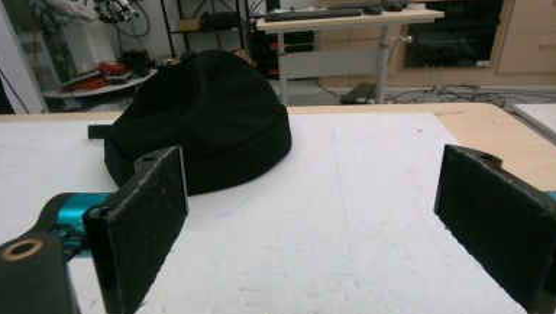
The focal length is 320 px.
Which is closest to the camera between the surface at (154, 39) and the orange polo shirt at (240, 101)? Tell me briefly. I don't see any orange polo shirt in this image.
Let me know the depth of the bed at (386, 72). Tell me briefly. There isn't a bed in this view.
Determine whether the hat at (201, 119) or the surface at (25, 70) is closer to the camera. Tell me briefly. The hat at (201, 119) is nearer the lens.
